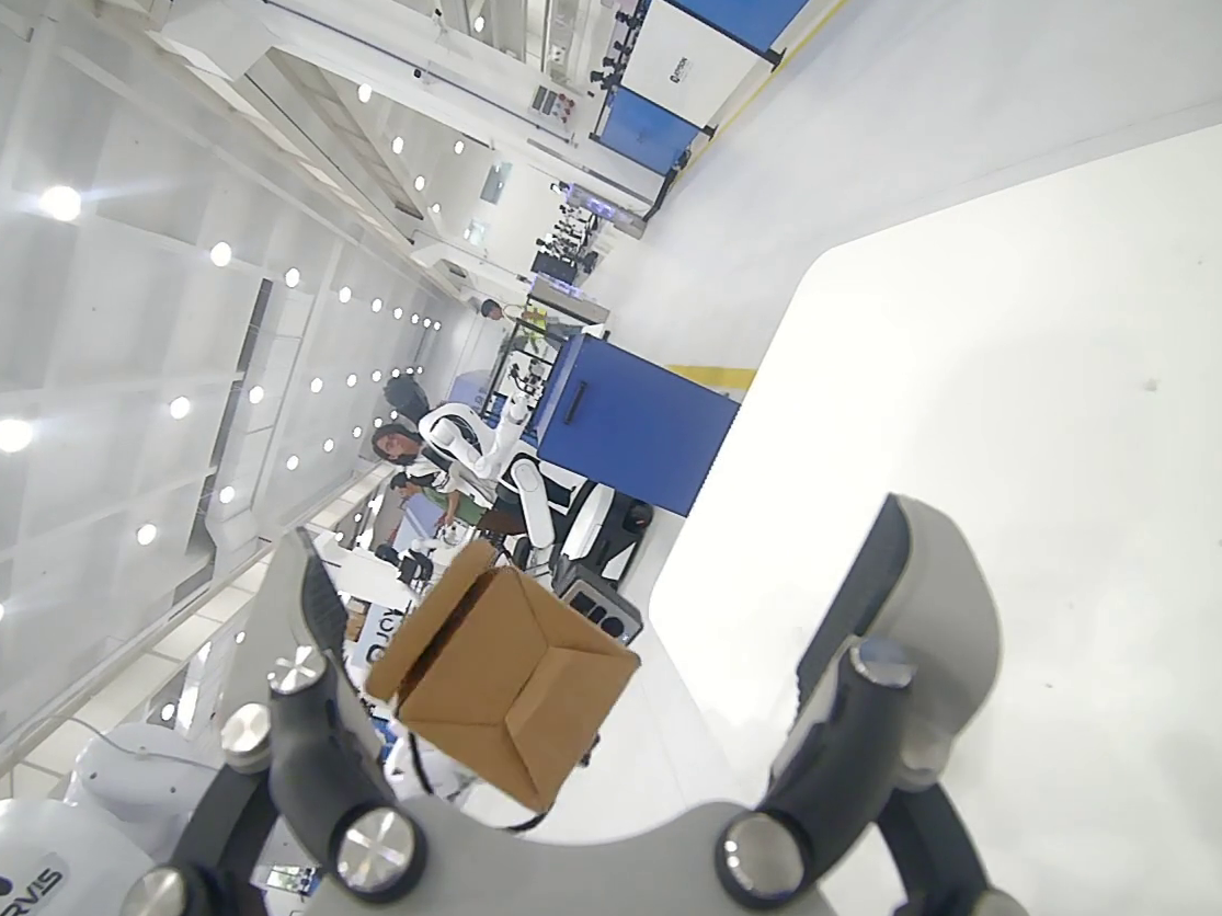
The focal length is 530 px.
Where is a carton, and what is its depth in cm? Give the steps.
Position in the image: (515, 686)
Endpoints: (447, 755), (559, 600)
Span in the image = sqrt((559 - 447)^2 + (755 - 600)^2) = 191 px
Real span: about 8.5 cm
Depth = focal length * real span / span in the image = 530 * 8.5 / 191 = 23.6 cm
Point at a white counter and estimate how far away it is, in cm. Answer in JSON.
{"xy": [996, 379], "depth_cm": 40.3}
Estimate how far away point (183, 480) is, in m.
5.233
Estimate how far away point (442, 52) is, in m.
4.489
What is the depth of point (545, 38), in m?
5.448
